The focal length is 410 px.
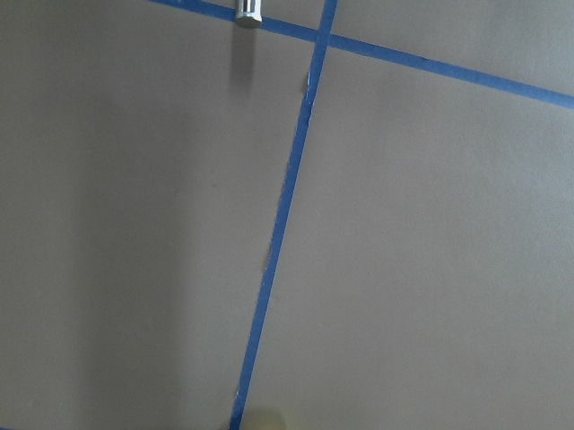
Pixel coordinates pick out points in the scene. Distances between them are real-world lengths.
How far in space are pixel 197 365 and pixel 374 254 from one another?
18.7 centimetres

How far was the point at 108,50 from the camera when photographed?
329 millimetres

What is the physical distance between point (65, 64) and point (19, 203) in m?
0.12

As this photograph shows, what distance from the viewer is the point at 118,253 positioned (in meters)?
0.35

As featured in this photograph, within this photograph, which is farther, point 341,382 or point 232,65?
point 341,382

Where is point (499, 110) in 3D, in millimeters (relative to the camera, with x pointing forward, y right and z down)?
(361, 184, -90)

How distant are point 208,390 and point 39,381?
0.15 metres

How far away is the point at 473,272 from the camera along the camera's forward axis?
14.97 inches

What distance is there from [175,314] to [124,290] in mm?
48

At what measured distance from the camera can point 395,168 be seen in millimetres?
361

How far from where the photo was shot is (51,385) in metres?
0.36

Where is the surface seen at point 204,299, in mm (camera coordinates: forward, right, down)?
(364, -73, 76)

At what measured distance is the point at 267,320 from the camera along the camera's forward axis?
37.1 cm

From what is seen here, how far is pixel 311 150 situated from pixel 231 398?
0.23 meters

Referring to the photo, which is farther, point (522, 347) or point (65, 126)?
point (522, 347)

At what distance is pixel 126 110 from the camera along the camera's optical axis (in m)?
0.34

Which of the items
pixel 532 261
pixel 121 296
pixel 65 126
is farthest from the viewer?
pixel 532 261

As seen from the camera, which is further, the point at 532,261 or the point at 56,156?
the point at 532,261

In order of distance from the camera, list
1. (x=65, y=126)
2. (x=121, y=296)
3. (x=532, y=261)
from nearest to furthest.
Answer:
1. (x=65, y=126)
2. (x=121, y=296)
3. (x=532, y=261)

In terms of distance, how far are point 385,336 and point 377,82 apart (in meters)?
0.23

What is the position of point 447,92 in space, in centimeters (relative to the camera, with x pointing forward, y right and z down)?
(35.5, 13.7, -10.4)

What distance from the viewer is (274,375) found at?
0.38 meters

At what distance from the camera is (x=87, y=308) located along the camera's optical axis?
1.171 ft
